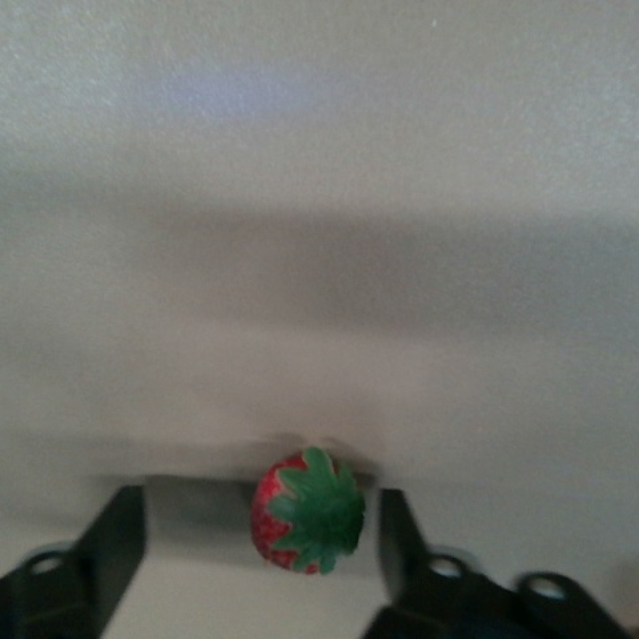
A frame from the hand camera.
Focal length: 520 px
how wide would u say the strawberry is
No need to be exact.
Something like 31mm.
